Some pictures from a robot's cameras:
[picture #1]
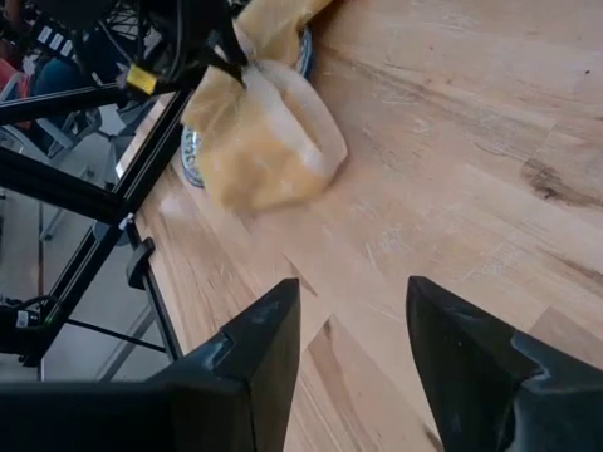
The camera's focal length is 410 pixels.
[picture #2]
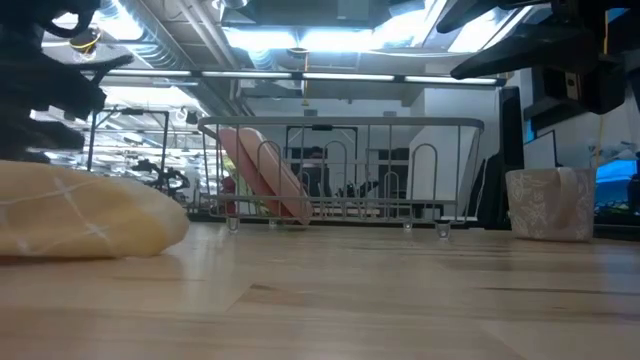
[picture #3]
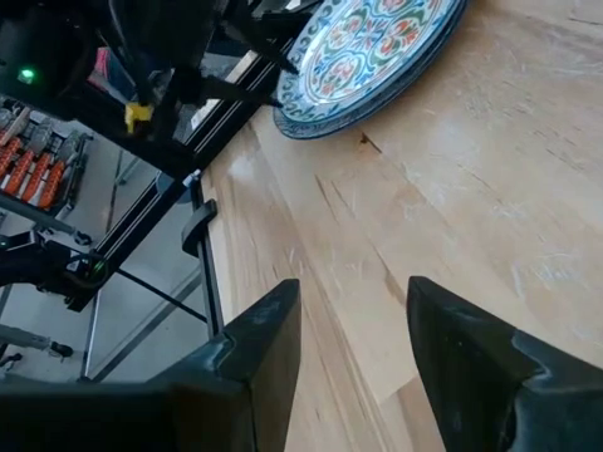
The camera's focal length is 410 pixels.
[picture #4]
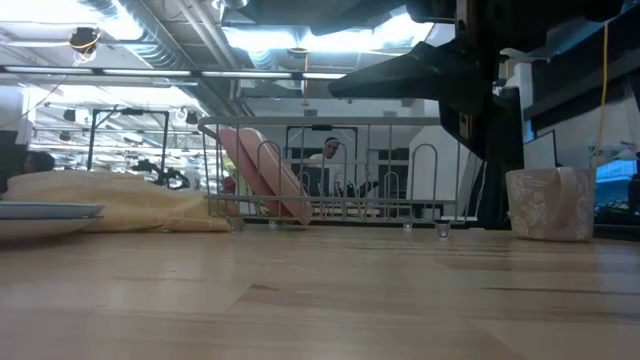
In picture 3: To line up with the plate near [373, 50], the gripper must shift right.
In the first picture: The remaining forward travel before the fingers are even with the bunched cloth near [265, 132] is 24.3 centimetres.
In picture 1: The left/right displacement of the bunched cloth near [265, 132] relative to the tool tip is 5.6 centimetres left.
